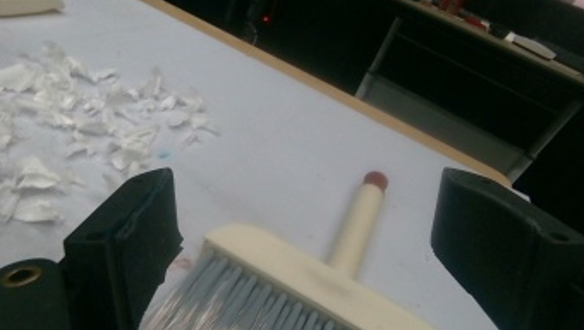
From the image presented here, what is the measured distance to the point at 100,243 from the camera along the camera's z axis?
2.45 inches

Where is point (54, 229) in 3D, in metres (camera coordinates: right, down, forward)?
(-0.135, 0.036, 0.203)

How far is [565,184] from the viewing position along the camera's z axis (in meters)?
1.514

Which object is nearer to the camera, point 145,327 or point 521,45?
point 145,327

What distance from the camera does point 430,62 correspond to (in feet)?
5.458

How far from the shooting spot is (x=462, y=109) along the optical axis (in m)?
1.671

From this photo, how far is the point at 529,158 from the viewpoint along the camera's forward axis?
1522 mm

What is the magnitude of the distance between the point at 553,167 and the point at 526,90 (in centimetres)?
32.5

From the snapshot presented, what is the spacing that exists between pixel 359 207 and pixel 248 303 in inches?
5.49

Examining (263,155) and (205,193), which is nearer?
(205,193)

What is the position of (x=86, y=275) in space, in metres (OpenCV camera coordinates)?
(-0.036, 0.019, 0.063)

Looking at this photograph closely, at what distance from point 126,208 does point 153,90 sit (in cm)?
30.6

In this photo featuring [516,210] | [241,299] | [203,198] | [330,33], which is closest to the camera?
[516,210]

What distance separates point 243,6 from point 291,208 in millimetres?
1905

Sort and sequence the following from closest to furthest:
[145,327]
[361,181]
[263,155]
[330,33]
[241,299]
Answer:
[145,327] → [241,299] → [263,155] → [361,181] → [330,33]

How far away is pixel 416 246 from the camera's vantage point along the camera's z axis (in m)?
0.311

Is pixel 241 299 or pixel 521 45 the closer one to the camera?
pixel 241 299

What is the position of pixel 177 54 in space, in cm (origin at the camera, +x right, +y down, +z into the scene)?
(-13.9, -13.4, 45.1)

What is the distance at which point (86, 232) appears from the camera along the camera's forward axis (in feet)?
0.212

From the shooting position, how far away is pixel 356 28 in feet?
5.741

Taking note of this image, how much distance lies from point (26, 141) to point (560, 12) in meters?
1.792

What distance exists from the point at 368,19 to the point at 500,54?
29.68 inches

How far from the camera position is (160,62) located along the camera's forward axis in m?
0.418
